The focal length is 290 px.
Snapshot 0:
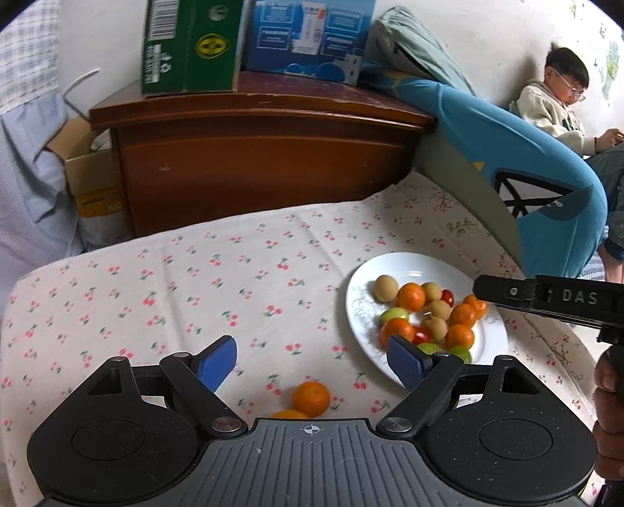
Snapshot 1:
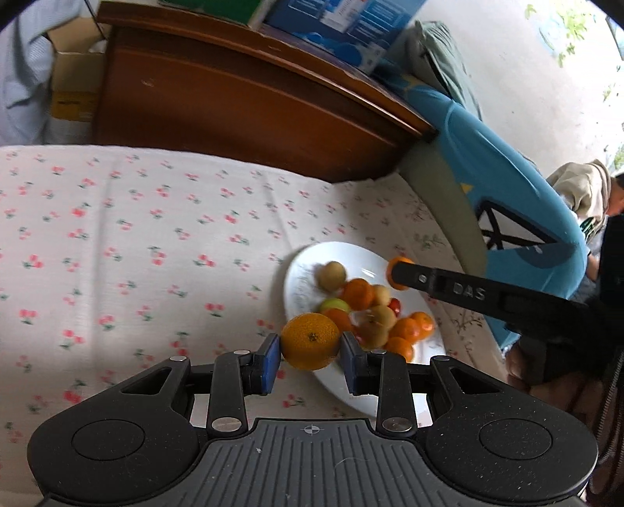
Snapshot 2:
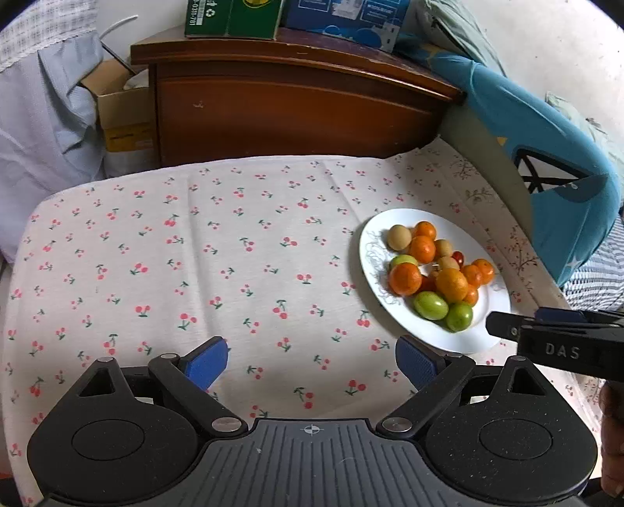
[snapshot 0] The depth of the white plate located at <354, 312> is 28.6cm.
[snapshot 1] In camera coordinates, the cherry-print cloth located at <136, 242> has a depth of 21.0cm.
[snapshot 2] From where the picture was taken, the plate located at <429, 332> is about 25.3cm away.
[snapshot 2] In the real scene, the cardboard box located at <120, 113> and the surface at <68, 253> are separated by 32.7cm, point to point.
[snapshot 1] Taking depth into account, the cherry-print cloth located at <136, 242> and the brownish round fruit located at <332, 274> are 18.1cm apart.
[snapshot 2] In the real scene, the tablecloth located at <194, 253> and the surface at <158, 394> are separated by 19.8cm, point to point.
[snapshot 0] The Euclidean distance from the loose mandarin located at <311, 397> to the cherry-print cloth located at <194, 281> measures 17.1cm.
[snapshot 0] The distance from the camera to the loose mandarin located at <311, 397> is 20.5cm.
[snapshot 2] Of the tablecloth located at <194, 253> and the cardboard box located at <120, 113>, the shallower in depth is the tablecloth.
